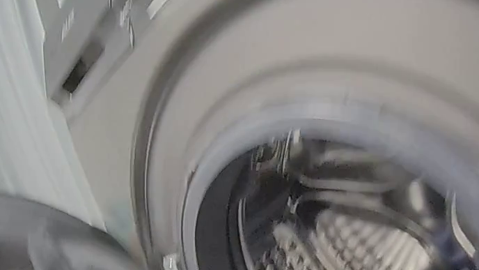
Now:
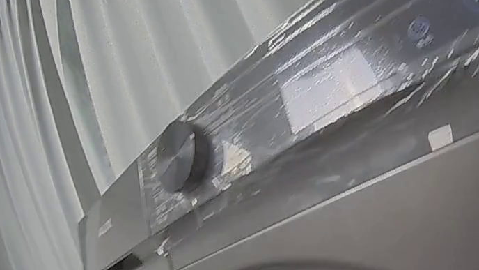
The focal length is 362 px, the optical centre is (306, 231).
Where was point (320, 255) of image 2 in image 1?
out of view
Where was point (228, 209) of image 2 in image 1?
out of view
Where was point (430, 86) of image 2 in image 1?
out of view
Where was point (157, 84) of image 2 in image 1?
out of view
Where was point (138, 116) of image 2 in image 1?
out of view
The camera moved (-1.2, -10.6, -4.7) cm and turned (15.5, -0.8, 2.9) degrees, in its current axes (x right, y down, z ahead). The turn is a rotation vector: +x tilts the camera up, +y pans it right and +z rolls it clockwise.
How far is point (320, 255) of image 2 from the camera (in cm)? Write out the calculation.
In image 1: out of view, so can't triangulate
Depth ≈ 23.5 cm
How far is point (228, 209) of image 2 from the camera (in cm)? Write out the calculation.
In image 1: out of view, so can't triangulate
Depth ≈ 26.8 cm
